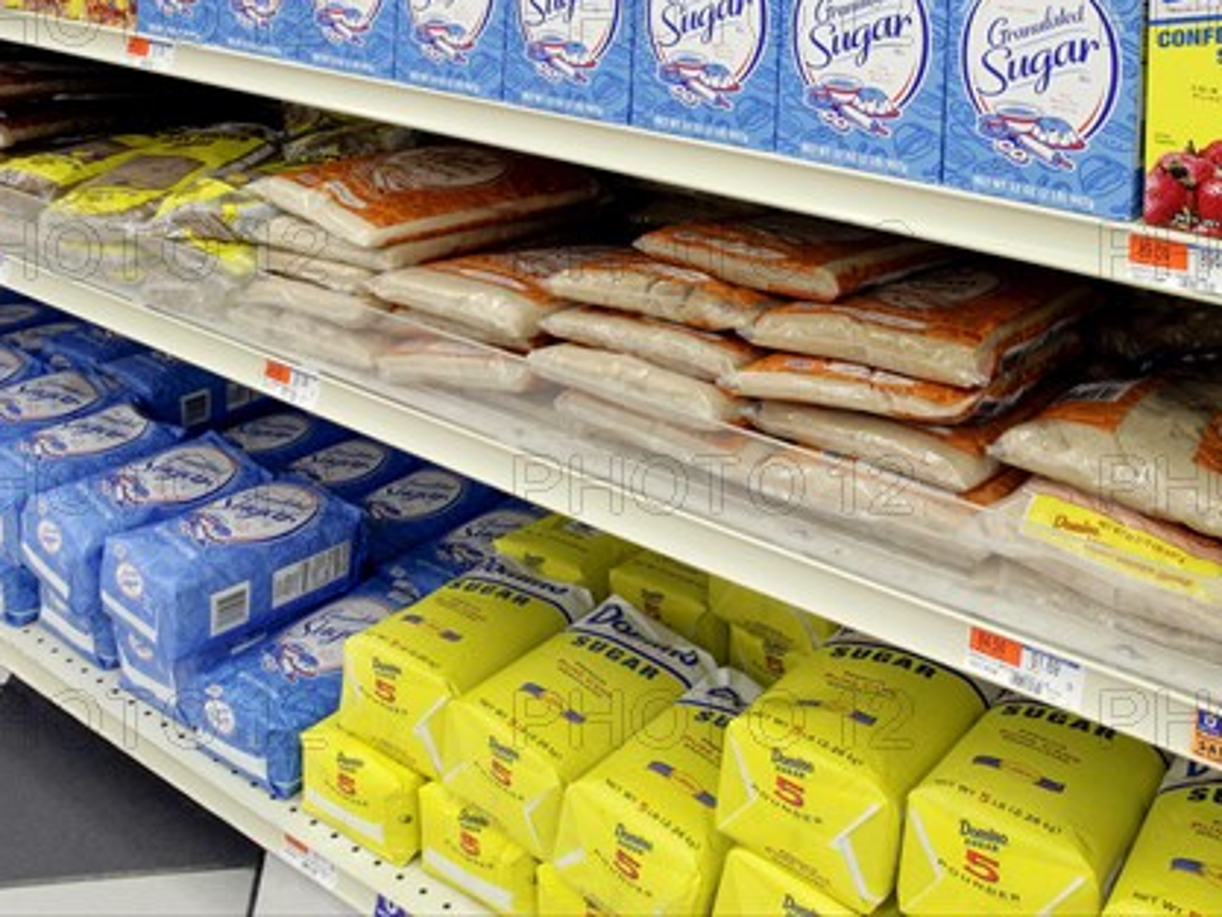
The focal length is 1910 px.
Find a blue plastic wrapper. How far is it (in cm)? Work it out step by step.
Pixel: (232, 566)
Edge pixels: (106, 604), (358, 528)
Apparent size = sqrt((358 - 106)^2 + (604 - 528)^2) = 263 px
Real size ≈ 20.1 cm
Depth = focal length * real size / apparent size = 1910 * 20.1 / 263 = 146.0 cm
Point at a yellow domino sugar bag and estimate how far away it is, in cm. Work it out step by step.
Pixel: (842, 763)
Edge pixels: (772, 862), (918, 657)
Apparent size = sqrt((918 - 772)^2 + (862 - 657)^2) = 252 px
Real size ≈ 15.0 cm
Depth = focal length * real size / apparent size = 1910 * 15.0 / 252 = 113.7 cm
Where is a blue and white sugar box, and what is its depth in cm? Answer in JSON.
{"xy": [1047, 60], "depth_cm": 95.8}
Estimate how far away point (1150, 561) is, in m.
1.012
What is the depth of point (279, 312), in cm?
140.2
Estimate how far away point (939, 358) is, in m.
1.111
